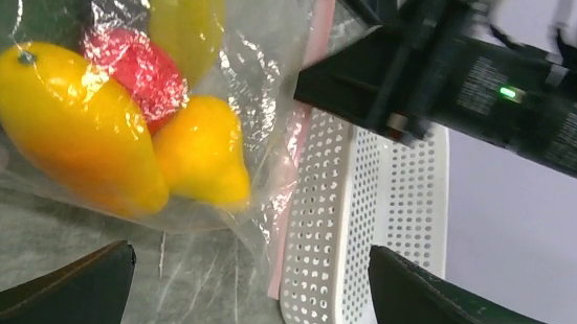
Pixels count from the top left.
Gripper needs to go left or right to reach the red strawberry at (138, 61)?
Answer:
left
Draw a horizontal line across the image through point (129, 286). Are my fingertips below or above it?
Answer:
above
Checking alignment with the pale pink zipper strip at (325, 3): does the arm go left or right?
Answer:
right
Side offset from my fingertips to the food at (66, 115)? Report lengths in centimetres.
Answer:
left 7.9 cm
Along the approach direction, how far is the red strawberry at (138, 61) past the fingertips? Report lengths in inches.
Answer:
about 5.3 in
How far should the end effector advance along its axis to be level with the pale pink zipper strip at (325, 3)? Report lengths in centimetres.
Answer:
about 24.5 cm
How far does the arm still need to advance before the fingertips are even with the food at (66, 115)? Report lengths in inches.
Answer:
about 2.2 in
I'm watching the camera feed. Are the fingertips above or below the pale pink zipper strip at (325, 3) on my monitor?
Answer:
below
